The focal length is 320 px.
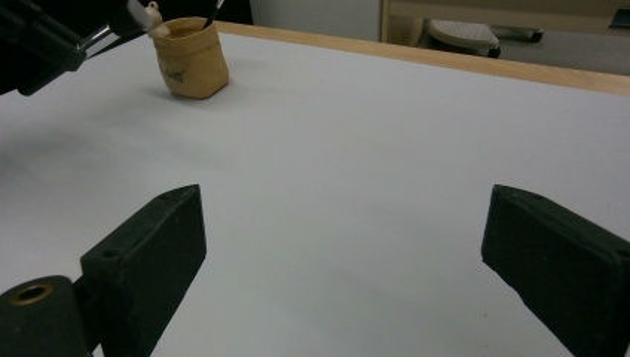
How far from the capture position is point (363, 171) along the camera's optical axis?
28.4cm

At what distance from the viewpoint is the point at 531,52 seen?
5.675 feet

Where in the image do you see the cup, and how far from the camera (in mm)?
(192, 63), 375 mm

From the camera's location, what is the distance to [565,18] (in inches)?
44.89

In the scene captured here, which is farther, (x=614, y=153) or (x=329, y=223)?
(x=614, y=153)

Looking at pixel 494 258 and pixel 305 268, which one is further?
pixel 305 268

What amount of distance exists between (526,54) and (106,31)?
80.02 inches

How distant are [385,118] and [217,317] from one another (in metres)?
0.24

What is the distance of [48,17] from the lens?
27.7 cm

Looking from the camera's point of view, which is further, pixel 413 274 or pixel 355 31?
pixel 355 31

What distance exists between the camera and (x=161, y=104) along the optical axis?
0.40 metres

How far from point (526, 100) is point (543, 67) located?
5.35 inches

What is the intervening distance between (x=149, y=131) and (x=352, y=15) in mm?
1379

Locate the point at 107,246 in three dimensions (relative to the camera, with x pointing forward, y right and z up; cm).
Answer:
(6.2, -4.0, -1.3)

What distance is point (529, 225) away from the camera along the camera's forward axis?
3.12 inches

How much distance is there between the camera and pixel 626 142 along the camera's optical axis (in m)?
0.28

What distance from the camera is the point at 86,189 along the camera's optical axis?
29.9cm

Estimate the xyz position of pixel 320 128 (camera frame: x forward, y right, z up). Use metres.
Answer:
(0.337, 0.006, 0.051)
